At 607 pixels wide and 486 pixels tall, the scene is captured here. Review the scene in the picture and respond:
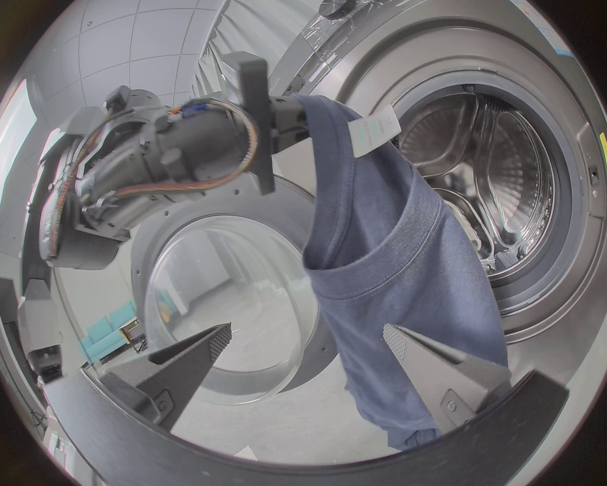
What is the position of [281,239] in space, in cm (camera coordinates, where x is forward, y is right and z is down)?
(25.3, -3.5, -0.5)

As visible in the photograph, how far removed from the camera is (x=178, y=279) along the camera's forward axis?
234mm

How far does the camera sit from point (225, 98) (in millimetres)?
67

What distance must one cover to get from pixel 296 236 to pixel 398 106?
22.9cm

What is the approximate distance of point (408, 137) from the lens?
36.6 cm

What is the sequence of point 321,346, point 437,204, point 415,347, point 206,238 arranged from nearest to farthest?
point 415,347 < point 437,204 < point 206,238 < point 321,346

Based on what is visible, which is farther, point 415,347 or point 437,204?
point 437,204

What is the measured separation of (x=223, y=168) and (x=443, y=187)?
0.51 m

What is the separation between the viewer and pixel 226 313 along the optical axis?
0.842ft

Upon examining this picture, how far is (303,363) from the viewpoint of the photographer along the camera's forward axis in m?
0.27

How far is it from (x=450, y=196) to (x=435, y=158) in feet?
0.37

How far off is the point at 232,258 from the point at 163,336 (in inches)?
9.06

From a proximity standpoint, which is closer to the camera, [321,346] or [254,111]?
[254,111]

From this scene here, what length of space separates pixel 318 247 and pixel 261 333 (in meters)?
0.24

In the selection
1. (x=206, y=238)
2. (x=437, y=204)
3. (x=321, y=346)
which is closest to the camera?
(x=437, y=204)

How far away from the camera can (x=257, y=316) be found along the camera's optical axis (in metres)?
0.26

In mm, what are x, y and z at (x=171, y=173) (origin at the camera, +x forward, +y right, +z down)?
(70, -72, -37)

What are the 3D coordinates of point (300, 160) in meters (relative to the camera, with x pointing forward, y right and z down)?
(0.299, -0.008, -0.158)

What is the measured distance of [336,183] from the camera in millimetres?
106

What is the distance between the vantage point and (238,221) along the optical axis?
0.24 meters

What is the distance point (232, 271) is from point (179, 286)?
0.10m

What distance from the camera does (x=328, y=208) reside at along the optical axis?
10.9cm
